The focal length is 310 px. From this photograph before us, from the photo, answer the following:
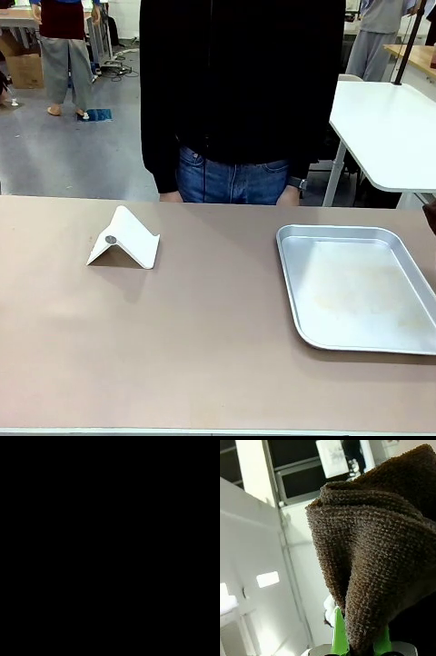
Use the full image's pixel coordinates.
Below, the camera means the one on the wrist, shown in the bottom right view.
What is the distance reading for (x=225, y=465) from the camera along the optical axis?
5.646 meters

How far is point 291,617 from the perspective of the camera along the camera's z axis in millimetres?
5248

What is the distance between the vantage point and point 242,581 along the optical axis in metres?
3.822

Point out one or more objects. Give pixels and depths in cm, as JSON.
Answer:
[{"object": "bunched cloth", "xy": [410, 552], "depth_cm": 10.6}]

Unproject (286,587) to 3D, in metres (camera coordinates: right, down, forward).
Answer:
(-0.731, 0.684, 5.431)

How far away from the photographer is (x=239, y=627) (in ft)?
11.136

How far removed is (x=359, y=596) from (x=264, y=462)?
5934mm

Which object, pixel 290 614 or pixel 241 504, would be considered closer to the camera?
pixel 241 504

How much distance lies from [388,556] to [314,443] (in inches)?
243.14

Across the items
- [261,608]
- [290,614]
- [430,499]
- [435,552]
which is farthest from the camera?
[290,614]

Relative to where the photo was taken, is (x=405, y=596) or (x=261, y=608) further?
(x=261, y=608)

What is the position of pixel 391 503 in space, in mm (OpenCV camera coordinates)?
(24, -17, 116)

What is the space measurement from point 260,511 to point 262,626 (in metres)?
2.026

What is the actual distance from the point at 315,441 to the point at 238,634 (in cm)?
406.4

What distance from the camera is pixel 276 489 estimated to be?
5.955 meters

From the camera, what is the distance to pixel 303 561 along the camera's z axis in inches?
234.95

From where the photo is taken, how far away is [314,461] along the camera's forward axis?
5.973 metres

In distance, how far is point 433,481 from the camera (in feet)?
0.443
